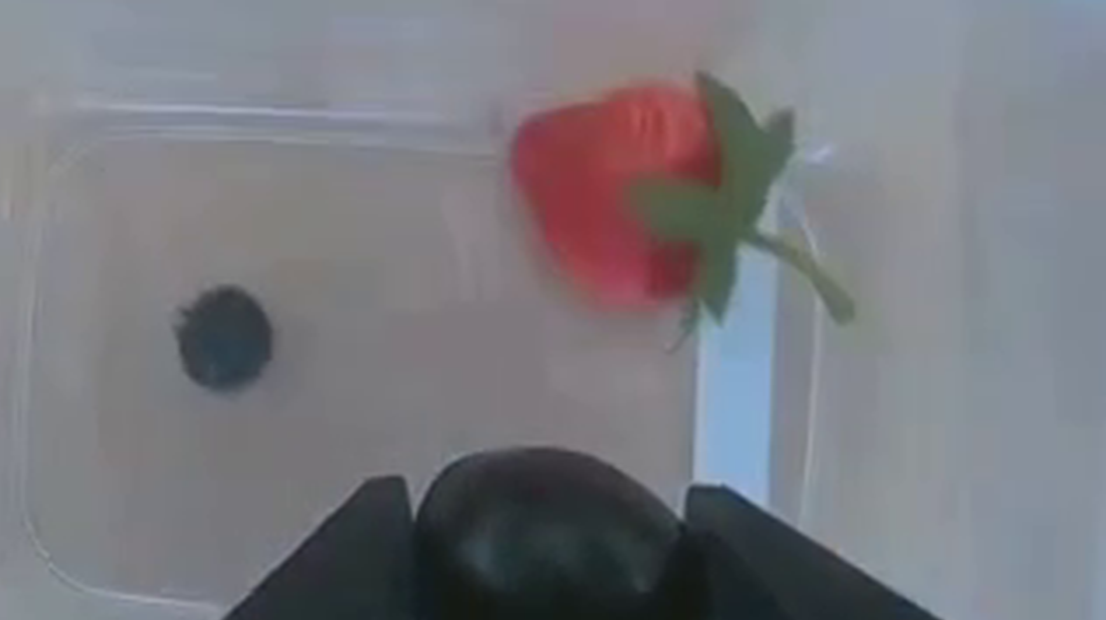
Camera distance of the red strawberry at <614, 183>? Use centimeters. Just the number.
16.2

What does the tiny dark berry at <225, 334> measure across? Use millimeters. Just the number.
15

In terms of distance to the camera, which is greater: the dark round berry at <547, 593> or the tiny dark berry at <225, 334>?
tiny dark berry

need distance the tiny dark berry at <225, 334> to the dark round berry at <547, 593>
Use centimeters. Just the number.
10.2

